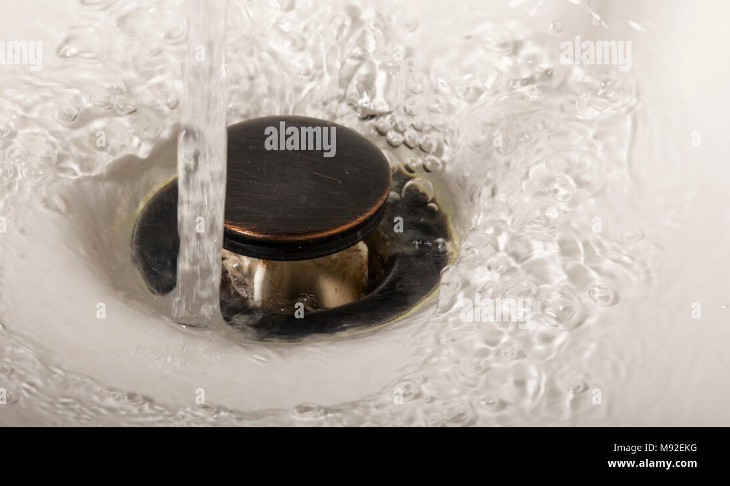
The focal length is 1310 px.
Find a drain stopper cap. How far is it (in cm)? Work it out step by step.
Position in the image: (300, 188)
Edge pixels: (226, 195), (389, 179)
Size in the image = sqrt((389 - 226)^2 + (195 - 179)^2) = 164 px
Physical size ≈ 3.3 cm
Depth = focal length * physical size / size in the image = 1310 * 3.3 / 164 = 26.4 cm
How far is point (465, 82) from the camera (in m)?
0.294
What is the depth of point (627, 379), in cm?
22.4
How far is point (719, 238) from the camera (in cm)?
24.5
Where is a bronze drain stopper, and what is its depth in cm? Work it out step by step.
Position in the image: (309, 224)
Edge pixels: (141, 211), (448, 240)
Size in the image = sqrt((448 - 141)^2 + (240 - 211)^2) = 308 px
Physical size ≈ 6.2 cm
Depth = focal length * physical size / size in the image = 1310 * 6.2 / 308 = 26.4 cm
